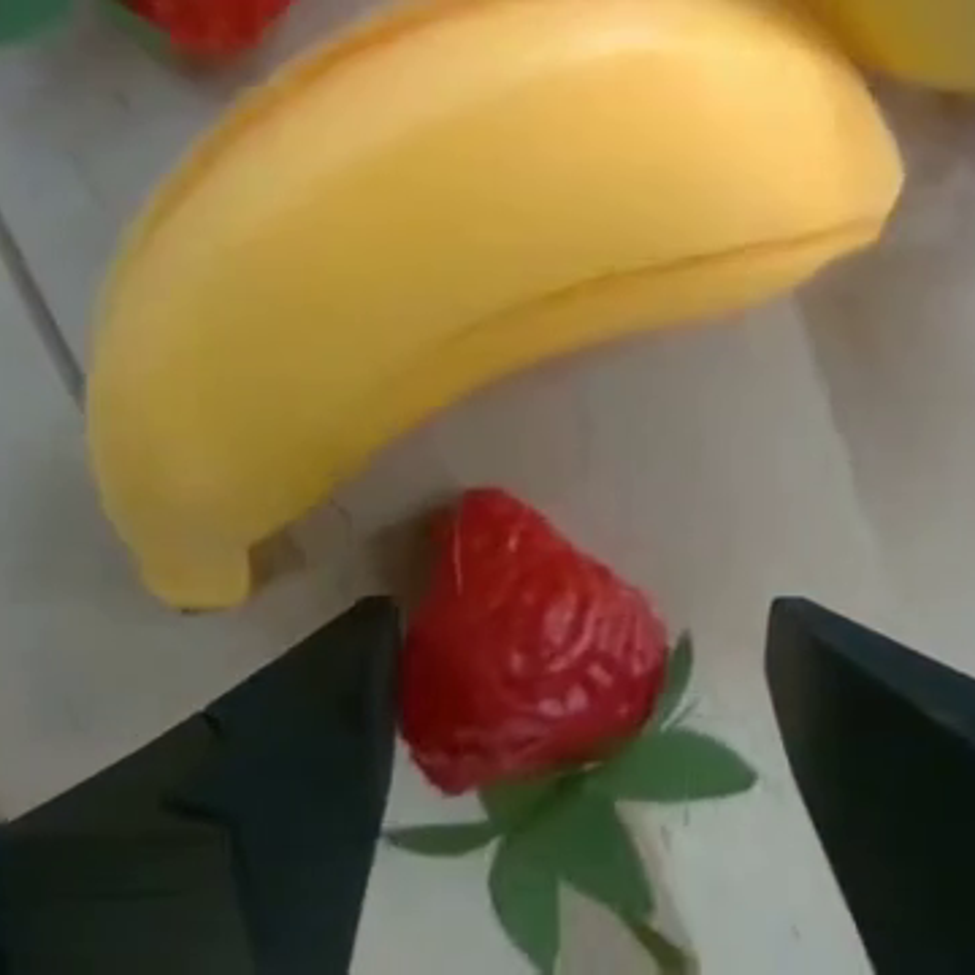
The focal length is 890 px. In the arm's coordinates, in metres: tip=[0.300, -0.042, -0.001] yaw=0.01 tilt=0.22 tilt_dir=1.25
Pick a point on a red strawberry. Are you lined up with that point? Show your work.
Red strawberry: pixel (529, 659)
Spot straight below the gripper: (609, 638)
Error right in the image ~ -0.011 m
Error up in the image ~ 0.003 m
Image right, in the arm's axes = (cos(yaw), sin(yaw)) = (cos(0.01), sin(0.01)) = (1.000, 0.010)
Image up, in the arm's axes = (-sin(yaw), cos(yaw)) = (-0.010, 1.000)
Move = error right * image right + error up * image up = -0.011 * (1.000, 0.010) + 0.003 * (-0.010, 1.000) = (-0.011, 0.003) m
Goal = tip + move = (0.300, -0.042) + (-0.011, 0.003) = (0.289, -0.039) m
Distance to move = sqrt((-0.011)**2 + 0.003**2) = 0.011 m
Lined up (within 0.02 m)? 0.011 < 0.02, so yes
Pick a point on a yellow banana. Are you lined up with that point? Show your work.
Yellow banana: pixel (478, 247)
Spot straight below the gripper: (609, 638)
Error right in the image ~ -0.017 m
Error up in the image ~ 0.044 m
Image right, in the arm's axes = (cos(yaw), sin(yaw)) = (cos(0.01), sin(0.01)) = (1.000, 0.010)
Image up, in the arm's axes = (-sin(yaw), cos(yaw)) = (-0.010, 1.000)
Move = error right * image right + error up * image up = -0.017 * (1.000, 0.010) + 0.044 * (-0.010, 1.000) = (-0.017, 0.044) m
Goal = tip + move = (0.300, -0.042) + (-0.017, 0.044) = (0.283, 0.002) m
Distance to move = sqrt((-0.017)**2 + 0.044**2) = 0.047 m
Lined up (within 0.02 m)? 0.047 >= 0.02, so no
